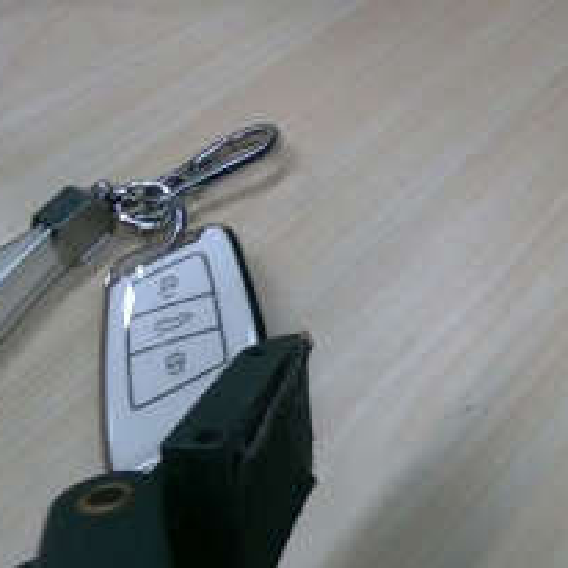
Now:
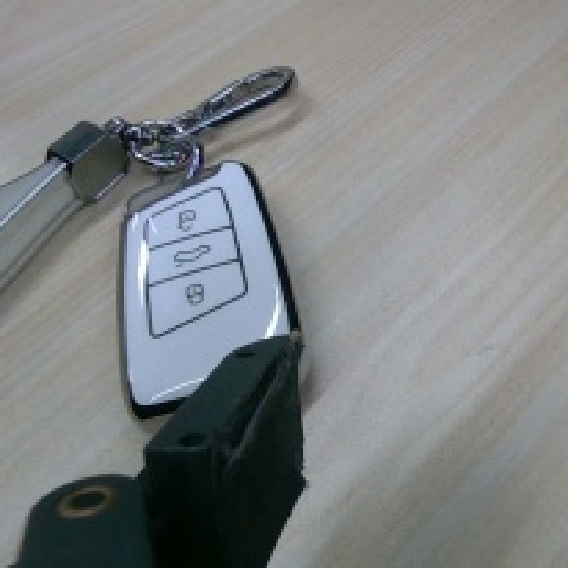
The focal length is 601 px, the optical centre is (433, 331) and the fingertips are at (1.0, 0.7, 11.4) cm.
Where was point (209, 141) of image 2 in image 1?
[194, 201]
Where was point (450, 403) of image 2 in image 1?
[432, 466]
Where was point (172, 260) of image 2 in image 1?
[153, 329]
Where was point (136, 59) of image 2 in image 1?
[124, 117]
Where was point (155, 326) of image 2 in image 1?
[135, 397]
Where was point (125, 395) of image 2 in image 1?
[105, 464]
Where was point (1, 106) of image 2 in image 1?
out of view
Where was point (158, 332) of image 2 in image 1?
[138, 403]
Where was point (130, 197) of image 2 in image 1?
[115, 260]
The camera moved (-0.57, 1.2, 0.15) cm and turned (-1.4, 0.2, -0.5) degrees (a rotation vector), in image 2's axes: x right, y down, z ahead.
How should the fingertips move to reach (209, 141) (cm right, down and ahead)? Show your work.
In image 1: (194, 201)
Lens distortion: small
With the camera's turn undone = (194, 201) rotated by (1.4, -0.2, 0.5) degrees = (191, 183)
Shift in y = 183 - 141 = 42 px
Pixels from centre = 183 - 331 = -148 px
Depth = (focal length × move down - pixels from centre × move ahead) / shift = (601 × 1.2 - (-148) × 0.15) / 42 = (721.2 - (-22.2)) / 42 = 743.4 / 42 = 17.7 cm
Right of the camera = (x - centre x) × depth / focal length = (209 - 433) × 17.7 / 601 = -6.6 cm
Down from the camera = (y - centre y) × depth / focal length = (141 - 331) × 17.7 / 601 = -5.6 cm
From the fingertips = (right, down, depth) - fingertips = (-6.6, -5.6, 17.7) - (1.0, 0.7, 11.4) = (-7.6, -6.3, 6.3) cm
Between the fingers? no
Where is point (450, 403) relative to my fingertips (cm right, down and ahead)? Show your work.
In image 1: (432, 466)
Lens distortion: small
With the camera's turn undone = (432, 466) rotated by (1.4, -0.2, 0.5) degrees = (429, 451)
Shift in y = 451 - 403 = 48 px
Pixels from centre = 451 - 331 = 120 px
Depth = (focal length × move down - pixels from centre × move ahead) / shift = (601 × 1.2 - 120 × 0.15) / 48 = (721.2 - 18) / 48 = 703.2 / 48 = 14.7 cm
Right of the camera = (x - centre x) × depth / focal length = (450 - 433) × 14.7 / 601 = 0.4 cm
Down from the camera = (y - centre y) × depth / focal length = (403 - 331) × 14.7 / 601 = 1.8 cm
From the fingertips = (right, down, depth) - fingertips = (0.4, 1.8, 14.7) - (1.0, 0.7, 11.4) = (-0.6, 1.1, 3.3) cm
Between the fingers? no
